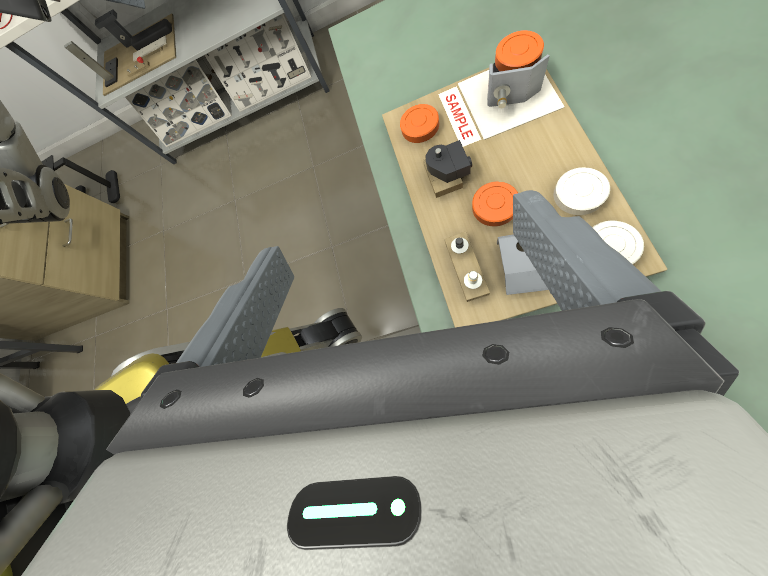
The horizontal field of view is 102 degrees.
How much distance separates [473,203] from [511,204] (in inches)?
1.89

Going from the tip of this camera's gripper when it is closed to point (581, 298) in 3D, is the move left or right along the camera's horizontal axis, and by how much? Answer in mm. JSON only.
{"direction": "right", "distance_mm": 51}

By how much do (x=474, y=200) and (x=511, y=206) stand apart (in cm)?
4.8

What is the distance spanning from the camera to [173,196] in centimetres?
173.8

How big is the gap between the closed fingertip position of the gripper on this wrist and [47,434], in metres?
0.313

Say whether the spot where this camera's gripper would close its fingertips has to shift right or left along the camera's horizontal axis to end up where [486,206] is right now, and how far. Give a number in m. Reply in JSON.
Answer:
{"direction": "right", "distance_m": 0.133}

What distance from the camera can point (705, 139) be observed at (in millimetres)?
391

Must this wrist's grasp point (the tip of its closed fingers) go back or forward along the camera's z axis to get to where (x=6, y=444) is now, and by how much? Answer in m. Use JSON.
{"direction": "forward", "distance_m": 0.059}

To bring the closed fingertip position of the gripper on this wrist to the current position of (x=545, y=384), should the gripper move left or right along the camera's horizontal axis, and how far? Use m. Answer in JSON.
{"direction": "right", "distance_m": 0.022}

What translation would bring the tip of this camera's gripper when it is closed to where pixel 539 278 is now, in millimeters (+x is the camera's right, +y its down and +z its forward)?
(184, 12, 228)

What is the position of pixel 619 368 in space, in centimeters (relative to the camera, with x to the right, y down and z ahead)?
(3.8, 1.3, 5.1)

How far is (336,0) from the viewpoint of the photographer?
167.3 cm

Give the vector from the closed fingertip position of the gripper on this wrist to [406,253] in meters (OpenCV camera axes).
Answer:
(0.028, -0.027, 0.304)

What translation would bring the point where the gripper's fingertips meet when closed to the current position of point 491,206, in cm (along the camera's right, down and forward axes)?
(13.8, -8.5, 26.3)

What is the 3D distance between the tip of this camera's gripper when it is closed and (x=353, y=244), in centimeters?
124.1

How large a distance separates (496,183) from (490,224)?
57 mm

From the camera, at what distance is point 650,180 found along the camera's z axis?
39.6cm

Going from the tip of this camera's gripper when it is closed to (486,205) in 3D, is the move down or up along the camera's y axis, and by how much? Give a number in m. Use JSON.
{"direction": "up", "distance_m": 0.087}

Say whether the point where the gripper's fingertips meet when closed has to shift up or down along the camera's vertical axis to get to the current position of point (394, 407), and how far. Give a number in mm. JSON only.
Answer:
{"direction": "down", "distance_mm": 45}

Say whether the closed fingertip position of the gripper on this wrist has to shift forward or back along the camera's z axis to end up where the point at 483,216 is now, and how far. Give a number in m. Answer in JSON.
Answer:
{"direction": "forward", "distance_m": 0.262}
